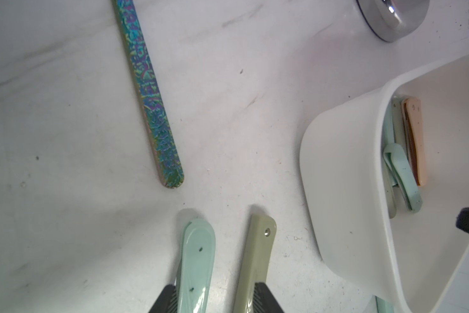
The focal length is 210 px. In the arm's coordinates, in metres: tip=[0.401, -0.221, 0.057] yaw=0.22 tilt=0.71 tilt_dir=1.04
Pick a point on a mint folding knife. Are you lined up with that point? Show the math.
Mint folding knife: at (196, 270)
Spot straight below the gripper: (207, 292)
Error right in the picture: about 0.013 m, after correcting for the viewing angle (in raw pixels, the point is left of the landing spot)
Error up in the picture: about -0.006 m, after correcting for the viewing angle (in raw pixels, the point is above the landing spot)
Picture right, in the arm's axes = (cos(yaw), sin(yaw)) = (cos(0.22), sin(0.22)) = (0.976, 0.218)
Picture up, in the arm's axes = (-sin(yaw), cos(yaw)) = (-0.218, 0.976)
Move = error right * picture right + error up * picture up = 0.013 * (0.976, 0.218) + (-0.006) * (-0.218, 0.976) = (0.014, -0.003) m
Goal = tip + move = (0.401, -0.221) + (0.014, -0.003) = (0.415, -0.224) m
Length of the move = sqrt(0.014^2 + (-0.003)^2) = 0.014 m
Lined up (within 0.02 m)? 0.014 < 0.02, so yes
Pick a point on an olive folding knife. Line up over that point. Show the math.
Olive folding knife: at (252, 270)
Spot straight below the gripper: (207, 292)
Error right in the picture: about 0.052 m
Error up in the picture: about -0.011 m, after correcting for the viewing angle (in raw pixels, the point is above the landing spot)
Picture right, in the arm's axes = (cos(yaw), sin(yaw)) = (cos(0.22), sin(0.22)) = (0.976, 0.218)
Picture up, in the arm's axes = (-sin(yaw), cos(yaw)) = (-0.218, 0.976)
Move = error right * picture right + error up * picture up = 0.052 * (0.976, 0.218) + (-0.011) * (-0.218, 0.976) = (0.053, 0.001) m
Goal = tip + move = (0.401, -0.221) + (0.053, 0.001) = (0.454, -0.220) m
Length of the move = sqrt(0.053^2 + 0.001^2) = 0.053 m
Lined up before moving (within 0.02 m)? 0.053 >= 0.02, so no
